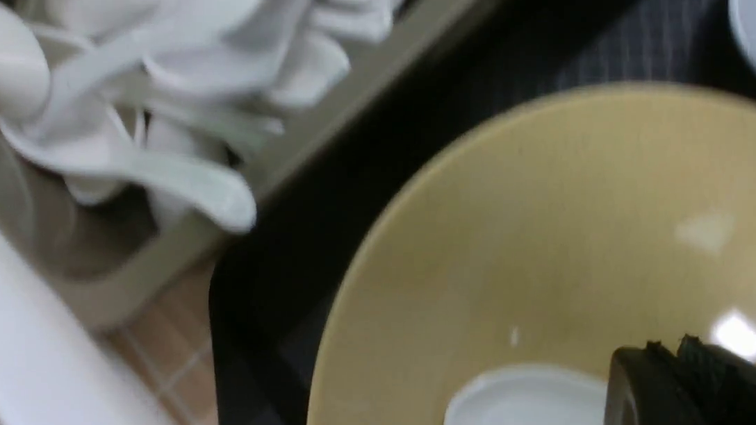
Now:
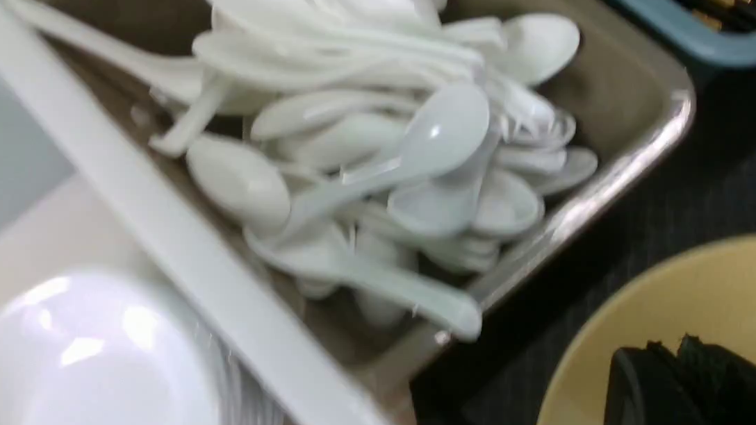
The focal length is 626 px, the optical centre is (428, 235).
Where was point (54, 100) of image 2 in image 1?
out of view
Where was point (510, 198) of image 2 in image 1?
[325, 68]
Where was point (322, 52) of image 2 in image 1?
out of view
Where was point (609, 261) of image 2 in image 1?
hidden
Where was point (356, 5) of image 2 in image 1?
out of view
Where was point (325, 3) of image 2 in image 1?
out of view
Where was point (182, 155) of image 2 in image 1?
out of view
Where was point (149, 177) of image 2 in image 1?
out of view
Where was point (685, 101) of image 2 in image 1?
out of view
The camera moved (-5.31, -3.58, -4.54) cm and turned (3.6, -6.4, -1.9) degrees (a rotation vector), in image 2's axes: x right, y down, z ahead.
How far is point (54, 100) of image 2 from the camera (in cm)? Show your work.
In image 1: out of view, so can't triangulate
Depth ≈ 25.9 cm
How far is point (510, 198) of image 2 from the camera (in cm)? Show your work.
In image 1: (325, 68)
Lens distortion: small
With the camera's turn undone = (325, 68) rotated by (-3.6, 6.4, 1.9) degrees = (402, 109)
Parallax in x = 402 − 510 = -108 px
Pixels from centre = 402 − 428 = -26 px
Depth = (focal length × move right − pixels from centre × move ahead) / parallax = (626 × (-5.31) − (-26) × (-4.54)) / (-108) = (-3324.06 − 118.04) / (-108) = -3442.1 / (-108) = 31.9 cm
